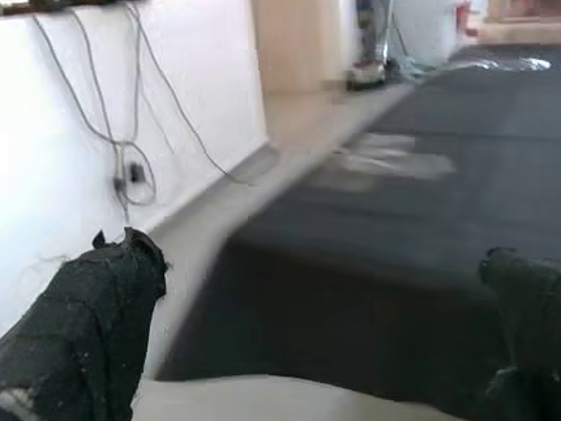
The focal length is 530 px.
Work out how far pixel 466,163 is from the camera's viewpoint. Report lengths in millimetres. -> 454 millimetres
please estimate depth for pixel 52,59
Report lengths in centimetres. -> 119.8 centimetres
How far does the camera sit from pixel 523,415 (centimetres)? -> 8.5 centimetres
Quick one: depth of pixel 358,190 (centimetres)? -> 42.9 centimetres
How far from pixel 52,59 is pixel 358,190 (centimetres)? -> 101.3 centimetres
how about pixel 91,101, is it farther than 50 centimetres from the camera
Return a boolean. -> True
